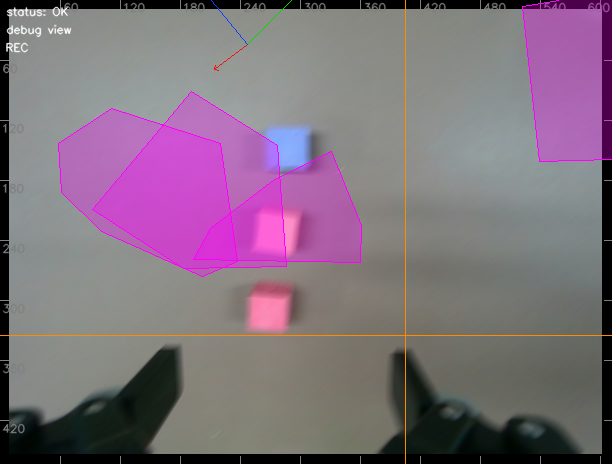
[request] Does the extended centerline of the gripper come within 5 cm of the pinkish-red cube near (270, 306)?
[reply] No.
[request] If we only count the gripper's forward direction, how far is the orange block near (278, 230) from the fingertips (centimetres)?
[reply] That'd be 37.0 cm.
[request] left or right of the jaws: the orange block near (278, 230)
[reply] Hmm, left.
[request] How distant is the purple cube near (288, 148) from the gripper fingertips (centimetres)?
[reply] Roughly 39.5 cm.
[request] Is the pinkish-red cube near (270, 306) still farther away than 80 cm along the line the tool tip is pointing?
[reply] No.
